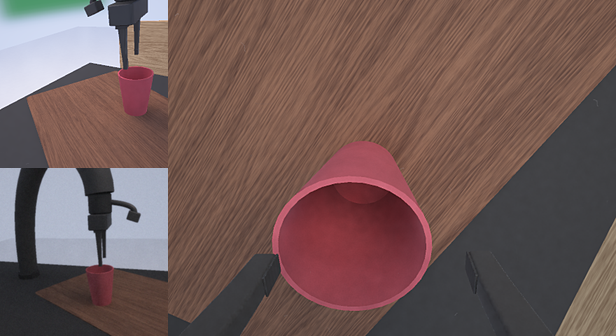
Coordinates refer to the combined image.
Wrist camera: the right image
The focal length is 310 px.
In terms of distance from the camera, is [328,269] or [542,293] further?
[542,293]

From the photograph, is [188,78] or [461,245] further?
[461,245]

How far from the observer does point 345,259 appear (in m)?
0.202

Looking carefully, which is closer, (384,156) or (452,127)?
(384,156)

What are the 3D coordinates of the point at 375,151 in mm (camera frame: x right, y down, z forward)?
(-11, -11, 213)

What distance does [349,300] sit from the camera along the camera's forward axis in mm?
176

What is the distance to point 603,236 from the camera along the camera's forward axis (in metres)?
0.291

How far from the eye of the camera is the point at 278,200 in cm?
26.2

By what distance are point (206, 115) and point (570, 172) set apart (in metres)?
0.301

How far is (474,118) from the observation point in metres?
0.243

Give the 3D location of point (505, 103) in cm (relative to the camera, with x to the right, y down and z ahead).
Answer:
(8.9, -5.0, 24.0)

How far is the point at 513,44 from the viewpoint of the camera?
0.738ft

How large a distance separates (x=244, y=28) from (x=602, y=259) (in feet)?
2.383

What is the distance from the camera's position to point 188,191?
0.257m

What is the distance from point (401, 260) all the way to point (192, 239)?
20.3cm

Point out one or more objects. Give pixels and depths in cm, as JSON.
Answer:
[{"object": "cup", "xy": [353, 232], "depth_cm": 22.8}]

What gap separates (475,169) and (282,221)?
16.6 cm

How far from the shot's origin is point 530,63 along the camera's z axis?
23.0 cm
